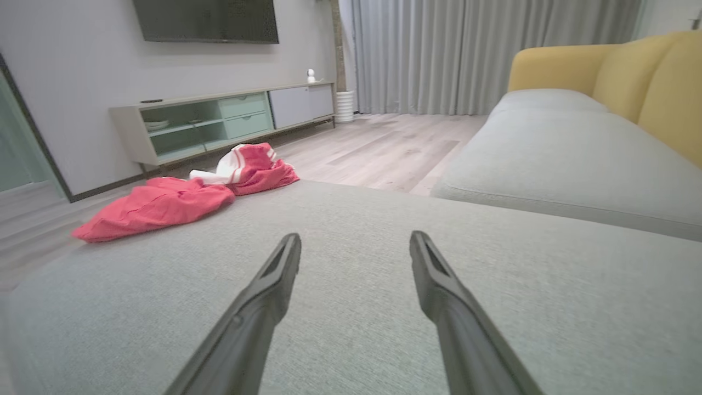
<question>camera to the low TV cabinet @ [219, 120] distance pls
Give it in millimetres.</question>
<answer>It's about 2001 mm away.</answer>
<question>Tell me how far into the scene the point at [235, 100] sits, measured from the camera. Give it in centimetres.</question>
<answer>It's about 203.7 cm away.</answer>
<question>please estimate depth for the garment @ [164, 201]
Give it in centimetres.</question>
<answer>Estimated at 40.6 cm.</answer>
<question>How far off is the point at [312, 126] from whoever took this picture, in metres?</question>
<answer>3.354 m or so.</answer>
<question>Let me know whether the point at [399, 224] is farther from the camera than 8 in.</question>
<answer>Yes</answer>
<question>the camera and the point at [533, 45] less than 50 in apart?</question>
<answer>No</answer>
